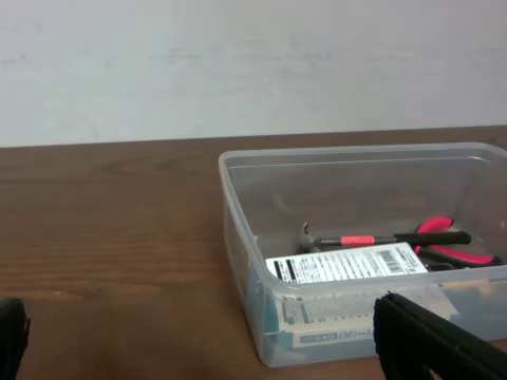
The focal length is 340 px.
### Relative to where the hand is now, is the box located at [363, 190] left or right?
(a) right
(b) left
a

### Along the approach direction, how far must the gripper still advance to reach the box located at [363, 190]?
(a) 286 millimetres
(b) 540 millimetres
a

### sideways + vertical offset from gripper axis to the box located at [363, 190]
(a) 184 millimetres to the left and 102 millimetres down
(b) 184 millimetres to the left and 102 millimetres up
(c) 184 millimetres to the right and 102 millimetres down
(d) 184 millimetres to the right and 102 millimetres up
c

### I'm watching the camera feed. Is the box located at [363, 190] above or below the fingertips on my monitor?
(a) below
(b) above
b

